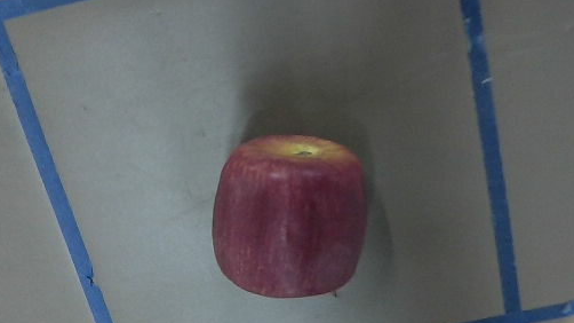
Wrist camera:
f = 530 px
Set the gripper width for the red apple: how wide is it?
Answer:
2.8 inches.
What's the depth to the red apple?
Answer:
8.9 inches.
